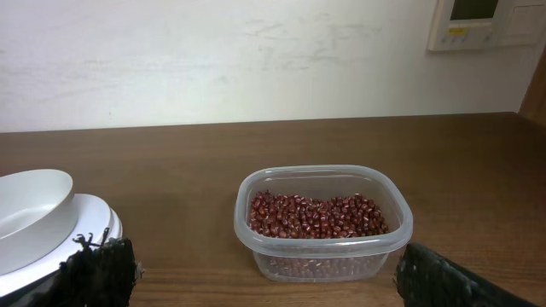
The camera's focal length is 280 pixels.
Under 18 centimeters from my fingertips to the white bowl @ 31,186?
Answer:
nope
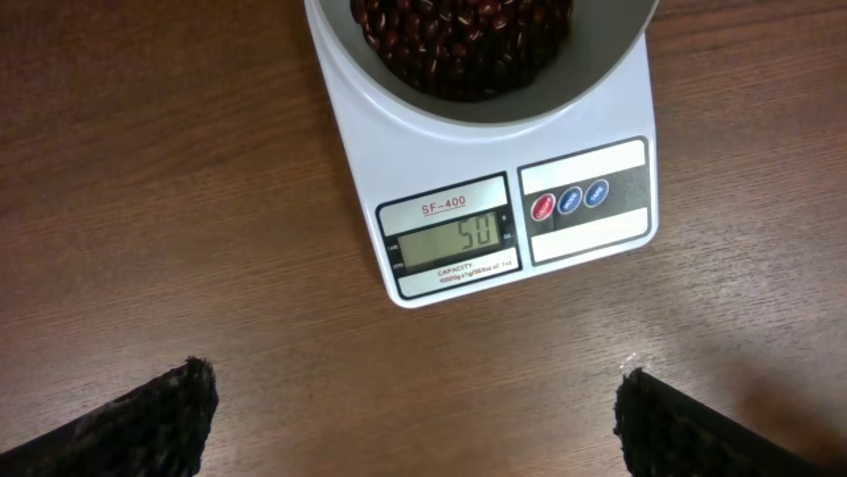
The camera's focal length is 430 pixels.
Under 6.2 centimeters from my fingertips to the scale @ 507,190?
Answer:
nope
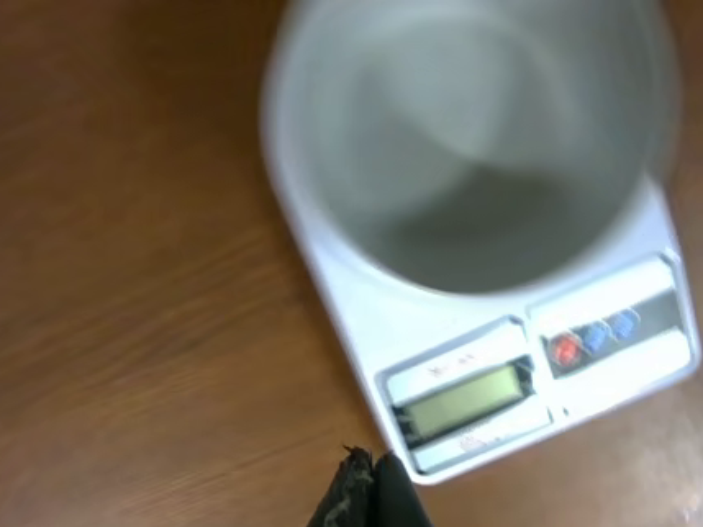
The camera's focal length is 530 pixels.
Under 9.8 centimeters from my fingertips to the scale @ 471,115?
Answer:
nope
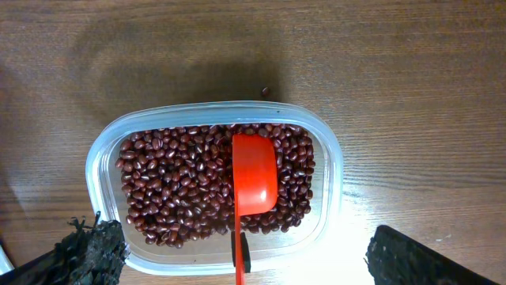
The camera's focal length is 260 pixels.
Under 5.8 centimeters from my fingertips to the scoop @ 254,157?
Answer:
nope
